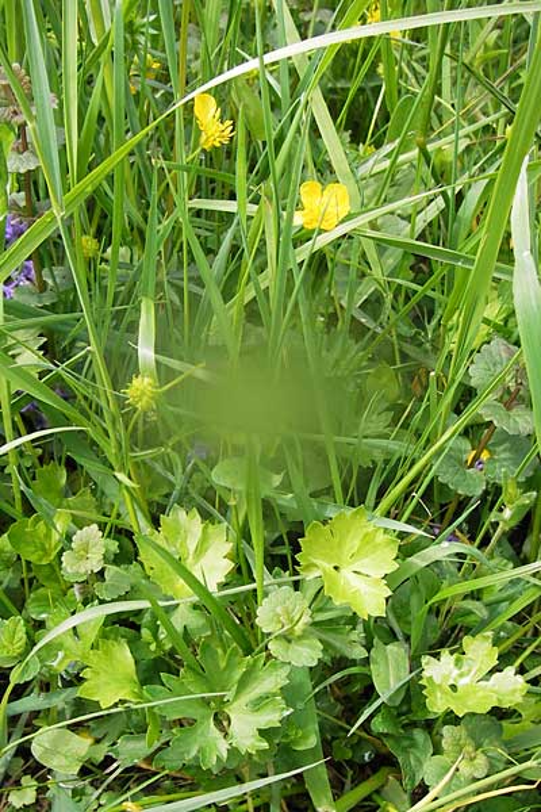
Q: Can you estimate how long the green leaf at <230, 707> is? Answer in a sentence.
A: I'd guess 6.4 cm.
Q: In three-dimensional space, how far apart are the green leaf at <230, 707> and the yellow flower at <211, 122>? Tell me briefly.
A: Close to 27.3 cm.
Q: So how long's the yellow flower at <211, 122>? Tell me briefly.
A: 2.6 cm.
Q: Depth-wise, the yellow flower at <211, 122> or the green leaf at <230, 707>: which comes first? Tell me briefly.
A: Closer: the green leaf
